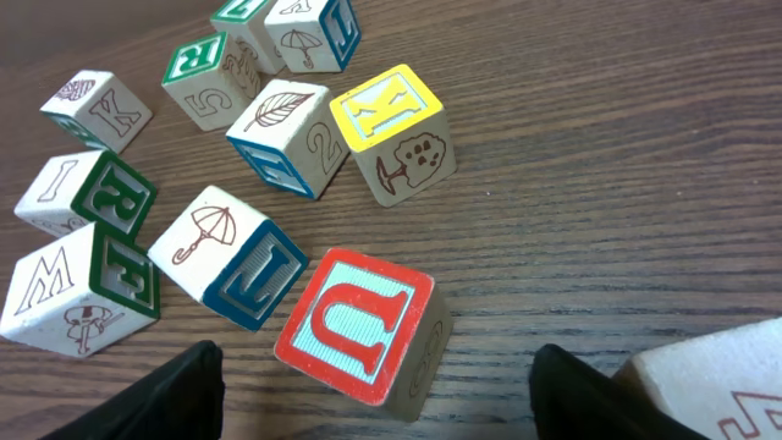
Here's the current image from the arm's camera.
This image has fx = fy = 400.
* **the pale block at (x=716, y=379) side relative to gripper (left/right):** Right
